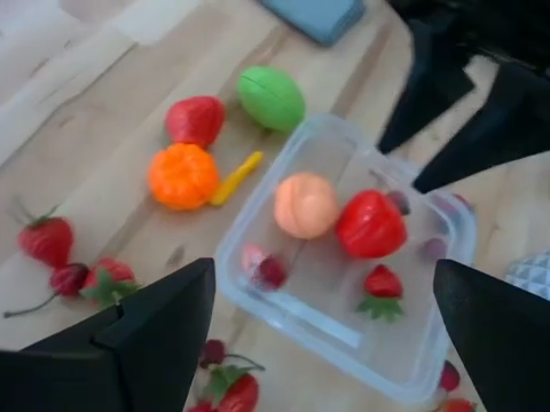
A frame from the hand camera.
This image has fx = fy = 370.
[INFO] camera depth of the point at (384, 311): 30 cm.
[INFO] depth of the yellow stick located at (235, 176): 32 cm.
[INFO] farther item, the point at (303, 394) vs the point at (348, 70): The point at (348, 70).
